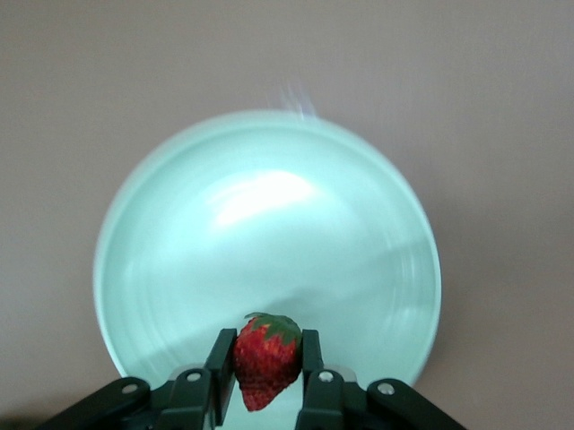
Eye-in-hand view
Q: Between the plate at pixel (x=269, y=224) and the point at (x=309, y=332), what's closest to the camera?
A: point at (x=309, y=332)
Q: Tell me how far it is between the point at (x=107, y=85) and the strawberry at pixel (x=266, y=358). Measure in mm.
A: 195
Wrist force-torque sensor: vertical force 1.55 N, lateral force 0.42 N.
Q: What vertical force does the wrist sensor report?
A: The wrist sensor reports a vertical force of 1.55 N.
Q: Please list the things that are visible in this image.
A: Strawberry, mint-green plate, black gripper, plain surface
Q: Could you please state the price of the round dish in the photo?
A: The price of the dish cannot be determined from the photo.
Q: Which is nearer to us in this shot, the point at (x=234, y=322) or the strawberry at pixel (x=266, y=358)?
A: strawberry at pixel (x=266, y=358)
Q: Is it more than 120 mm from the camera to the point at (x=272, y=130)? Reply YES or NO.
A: YES
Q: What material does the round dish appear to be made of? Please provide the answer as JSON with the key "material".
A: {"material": "plastic"}
